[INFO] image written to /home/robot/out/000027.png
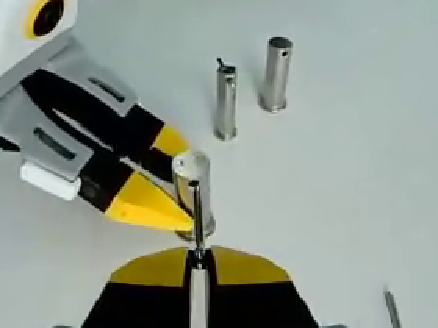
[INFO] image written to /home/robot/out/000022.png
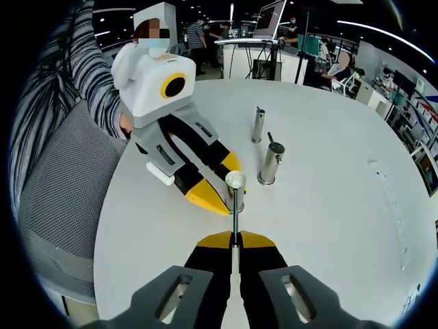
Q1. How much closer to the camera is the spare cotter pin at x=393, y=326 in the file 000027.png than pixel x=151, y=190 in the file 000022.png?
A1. 33 millimeters

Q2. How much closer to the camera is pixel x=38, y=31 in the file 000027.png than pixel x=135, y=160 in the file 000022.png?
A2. 105 millimeters

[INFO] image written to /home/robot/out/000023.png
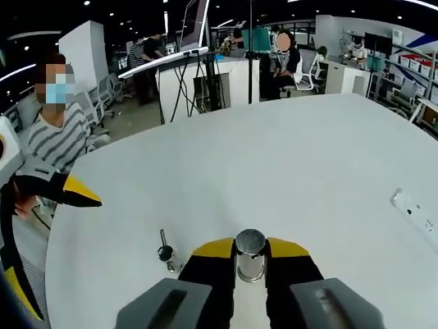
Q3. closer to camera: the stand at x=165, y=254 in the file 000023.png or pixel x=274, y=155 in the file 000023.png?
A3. The stand at x=165, y=254 in the file 000023.png

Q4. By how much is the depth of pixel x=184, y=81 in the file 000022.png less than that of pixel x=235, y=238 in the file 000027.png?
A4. 99 millimeters

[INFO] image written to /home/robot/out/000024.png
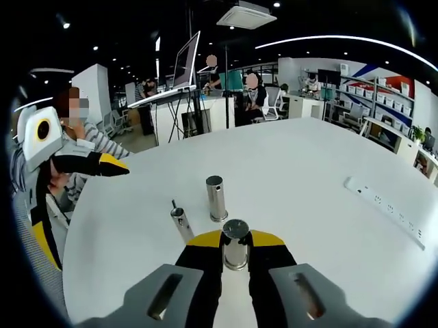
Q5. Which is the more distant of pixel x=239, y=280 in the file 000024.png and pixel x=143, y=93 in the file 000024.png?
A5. Pixel x=143, y=93 in the file 000024.png

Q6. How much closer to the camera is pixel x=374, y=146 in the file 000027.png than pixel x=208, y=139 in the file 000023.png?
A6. 85 millimeters

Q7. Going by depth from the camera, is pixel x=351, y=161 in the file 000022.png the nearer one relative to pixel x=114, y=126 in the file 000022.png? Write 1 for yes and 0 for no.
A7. 0

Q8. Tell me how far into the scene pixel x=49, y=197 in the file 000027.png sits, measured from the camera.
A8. 225 millimeters

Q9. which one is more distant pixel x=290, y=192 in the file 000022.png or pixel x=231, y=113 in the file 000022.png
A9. Pixel x=231, y=113 in the file 000022.png

